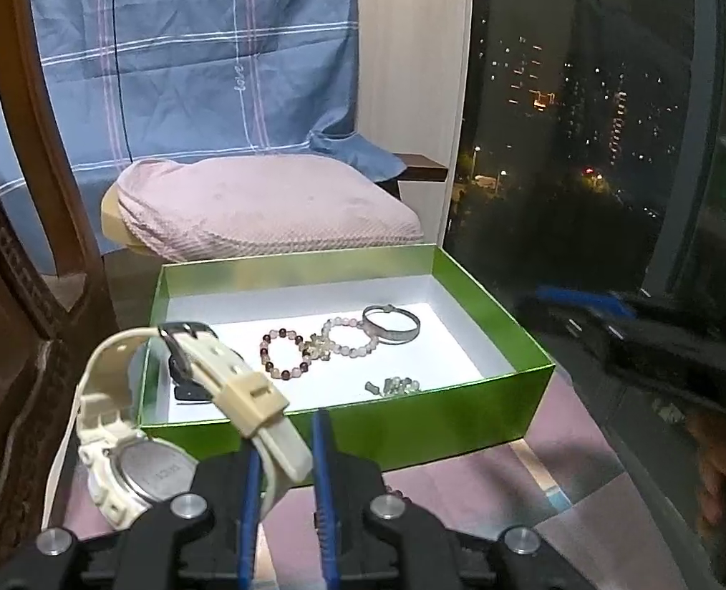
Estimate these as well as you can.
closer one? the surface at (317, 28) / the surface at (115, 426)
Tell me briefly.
the surface at (115, 426)
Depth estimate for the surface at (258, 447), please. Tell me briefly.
It's 10.3 centimetres away.
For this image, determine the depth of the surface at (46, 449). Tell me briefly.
Its depth is about 18.1 centimetres.
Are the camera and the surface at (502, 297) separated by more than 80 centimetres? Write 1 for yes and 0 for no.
1
